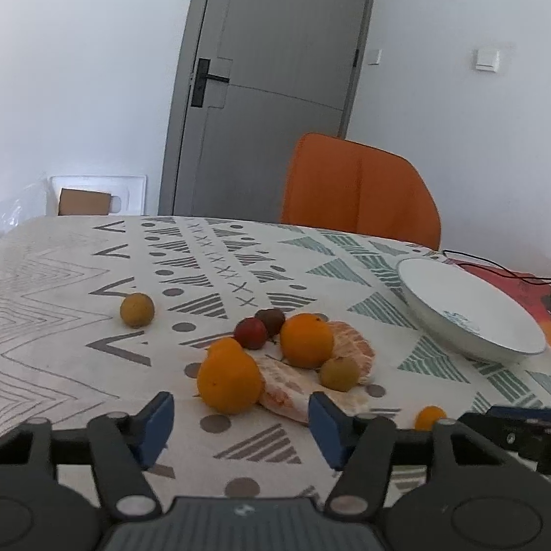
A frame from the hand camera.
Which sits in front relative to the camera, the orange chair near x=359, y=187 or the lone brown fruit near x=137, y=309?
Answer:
lone brown fruit
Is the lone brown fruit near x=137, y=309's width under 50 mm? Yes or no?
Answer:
Yes.
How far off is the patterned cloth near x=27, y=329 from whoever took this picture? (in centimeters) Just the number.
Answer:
23.9
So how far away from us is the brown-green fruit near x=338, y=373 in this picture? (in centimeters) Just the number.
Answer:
23.9
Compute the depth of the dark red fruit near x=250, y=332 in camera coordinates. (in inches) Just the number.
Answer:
10.5
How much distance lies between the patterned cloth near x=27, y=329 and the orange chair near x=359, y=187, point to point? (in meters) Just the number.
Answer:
0.826
